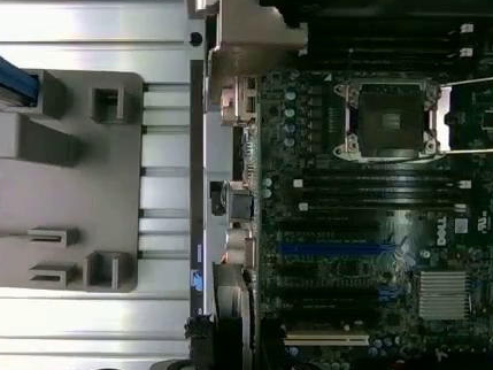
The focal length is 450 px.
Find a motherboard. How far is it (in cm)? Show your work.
Pixel: (397, 175)
Edge pixels: (392, 56), (412, 356)
Apparent size = sqrt((412 - 392)**2 + (356 - 56)**2) = 301 px
Physical size ~ 27.4 cm
Depth = focal length * physical size / apparent size = 450 * 27.4 / 301 = 41.0 cm
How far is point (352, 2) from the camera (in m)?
0.382
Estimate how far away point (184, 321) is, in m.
0.432
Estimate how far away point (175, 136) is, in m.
0.428
